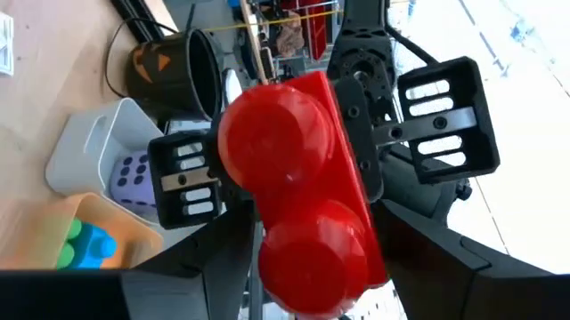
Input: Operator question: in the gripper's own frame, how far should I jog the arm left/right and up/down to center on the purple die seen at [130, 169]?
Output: left by 257 mm / down by 114 mm
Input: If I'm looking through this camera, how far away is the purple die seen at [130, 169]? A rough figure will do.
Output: approx. 450 mm
